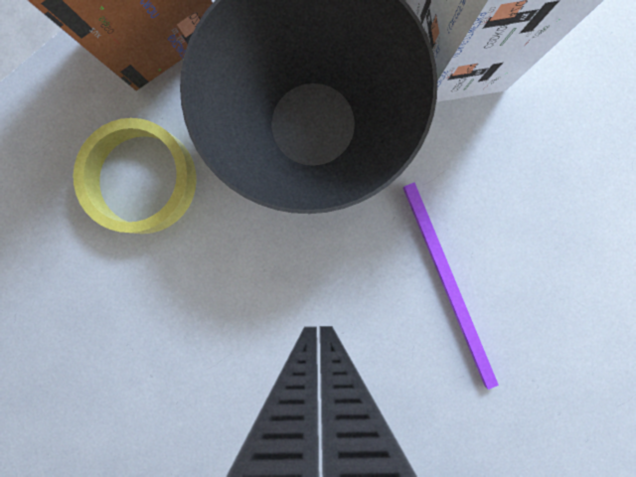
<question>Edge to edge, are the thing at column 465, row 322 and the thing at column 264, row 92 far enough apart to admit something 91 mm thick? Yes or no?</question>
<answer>no</answer>
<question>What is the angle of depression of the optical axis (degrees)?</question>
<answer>~87 degrees</answer>
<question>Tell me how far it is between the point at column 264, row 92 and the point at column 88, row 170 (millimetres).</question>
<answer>~158 mm</answer>
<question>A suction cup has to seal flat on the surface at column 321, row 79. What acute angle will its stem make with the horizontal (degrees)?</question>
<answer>~34 degrees</answer>
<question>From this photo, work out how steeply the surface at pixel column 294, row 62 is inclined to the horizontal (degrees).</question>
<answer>~58 degrees</answer>
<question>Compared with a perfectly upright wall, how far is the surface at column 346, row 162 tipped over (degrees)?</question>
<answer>~32 degrees</answer>
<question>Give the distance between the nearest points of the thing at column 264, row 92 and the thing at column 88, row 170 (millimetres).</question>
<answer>~51 mm</answer>
